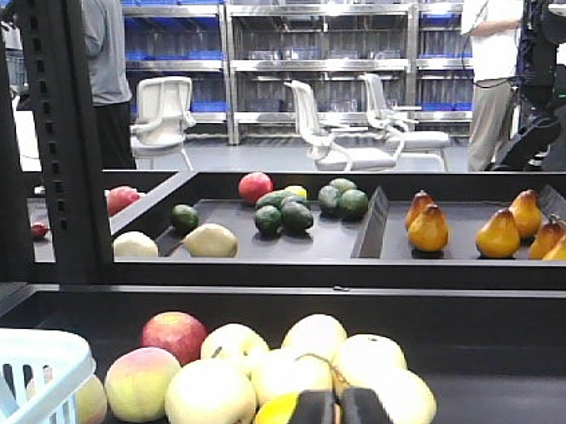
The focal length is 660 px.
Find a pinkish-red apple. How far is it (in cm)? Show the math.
Location: (253, 185)
Opposite edges: (240, 196), (268, 175)
Size in pixels = sqrt((268 - 240)**2 + (196 - 175)**2) = 35 px
Physical size ~ 8.3 cm
Distance = focal length * physical size / size in pixels = 660 * 8.3 / 35 = 156.5 cm
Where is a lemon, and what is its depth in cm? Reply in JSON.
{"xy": [272, 419], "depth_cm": 58.7}
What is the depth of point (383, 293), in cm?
84.6
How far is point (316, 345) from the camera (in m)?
0.73
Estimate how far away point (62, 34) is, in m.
0.81
